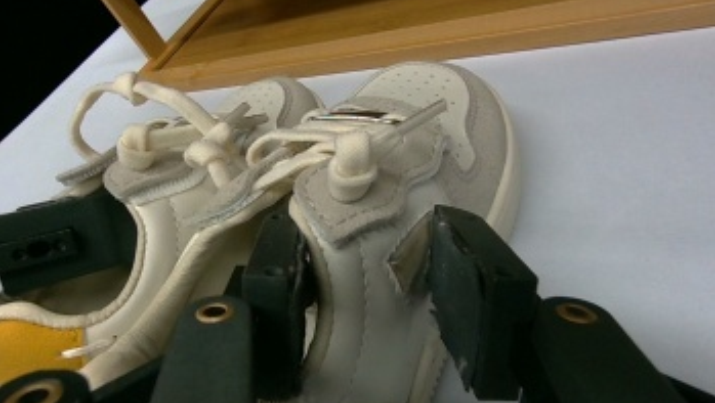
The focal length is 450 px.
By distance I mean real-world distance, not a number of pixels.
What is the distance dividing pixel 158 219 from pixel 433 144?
7.7 centimetres

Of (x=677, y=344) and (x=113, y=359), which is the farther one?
(x=677, y=344)

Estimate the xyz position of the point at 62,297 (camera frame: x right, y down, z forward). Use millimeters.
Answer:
(-91, 30, 130)

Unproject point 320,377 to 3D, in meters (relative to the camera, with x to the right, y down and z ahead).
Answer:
(-0.007, 0.033, 0.082)

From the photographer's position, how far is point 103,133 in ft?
1.055

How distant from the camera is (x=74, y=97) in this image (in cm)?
40.1

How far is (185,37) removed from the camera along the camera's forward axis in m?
0.367

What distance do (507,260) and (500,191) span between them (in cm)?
5.6

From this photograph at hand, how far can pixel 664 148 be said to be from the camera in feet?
0.488

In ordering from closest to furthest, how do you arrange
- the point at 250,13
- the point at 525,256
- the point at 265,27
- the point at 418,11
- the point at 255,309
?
the point at 255,309 → the point at 525,256 → the point at 418,11 → the point at 265,27 → the point at 250,13

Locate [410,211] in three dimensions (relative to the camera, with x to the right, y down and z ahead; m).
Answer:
(0.012, 0.002, 0.100)

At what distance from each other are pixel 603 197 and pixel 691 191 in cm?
2.2

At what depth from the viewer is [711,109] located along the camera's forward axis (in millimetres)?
152

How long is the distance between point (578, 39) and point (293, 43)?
167 millimetres

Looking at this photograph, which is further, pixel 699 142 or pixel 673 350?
pixel 699 142

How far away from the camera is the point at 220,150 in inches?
5.10

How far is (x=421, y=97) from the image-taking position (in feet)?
0.522

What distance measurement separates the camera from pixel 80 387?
0.175ft

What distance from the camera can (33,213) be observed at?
11.0 centimetres

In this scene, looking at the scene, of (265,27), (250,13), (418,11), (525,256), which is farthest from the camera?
(250,13)

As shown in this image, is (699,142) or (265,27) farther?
(265,27)

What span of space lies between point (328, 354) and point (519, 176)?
0.087m
